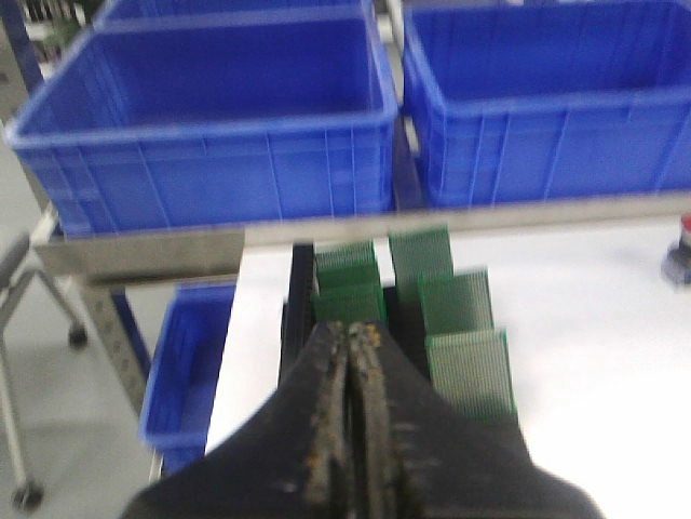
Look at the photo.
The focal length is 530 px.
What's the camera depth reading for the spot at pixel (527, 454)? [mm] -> 388mm
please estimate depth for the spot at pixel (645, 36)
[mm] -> 832mm
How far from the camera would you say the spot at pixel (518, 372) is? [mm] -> 492mm
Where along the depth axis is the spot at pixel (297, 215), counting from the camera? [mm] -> 657mm
